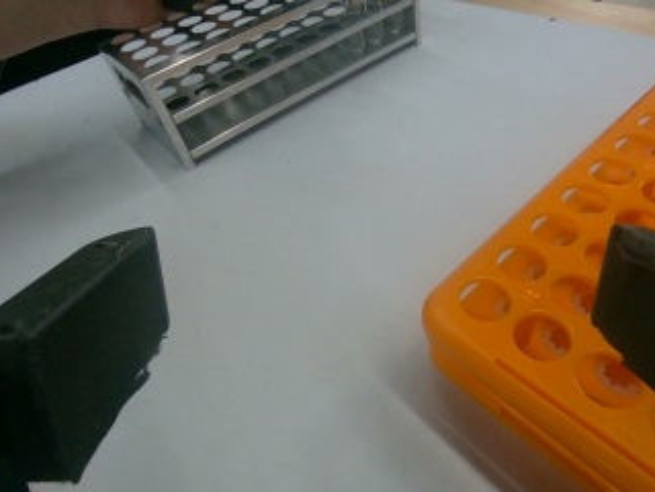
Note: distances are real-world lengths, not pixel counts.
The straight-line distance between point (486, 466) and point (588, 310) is 0.069m.
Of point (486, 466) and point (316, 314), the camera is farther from point (316, 314).
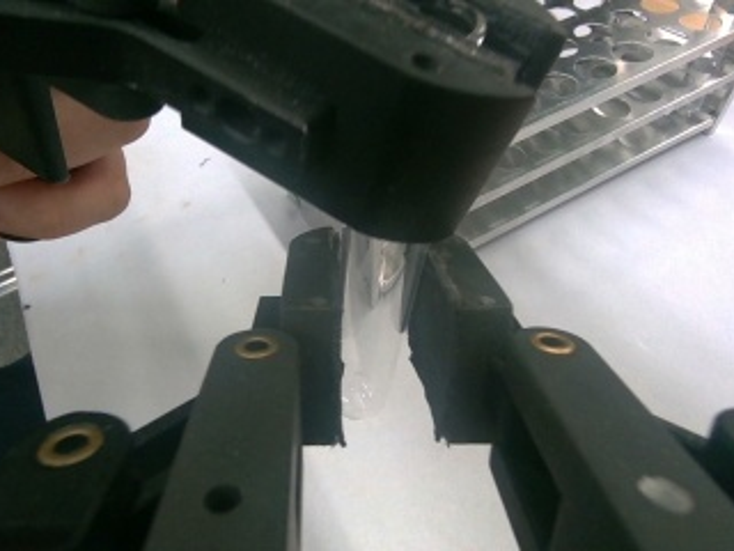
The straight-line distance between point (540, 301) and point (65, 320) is 0.243m.
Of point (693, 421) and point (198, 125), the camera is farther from point (693, 421).
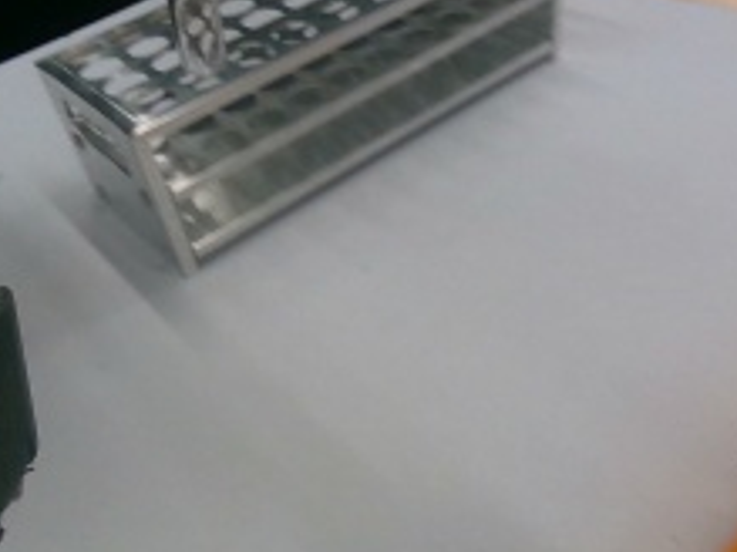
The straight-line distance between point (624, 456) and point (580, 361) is 0.040m.
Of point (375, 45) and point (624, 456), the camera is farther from point (375, 45).
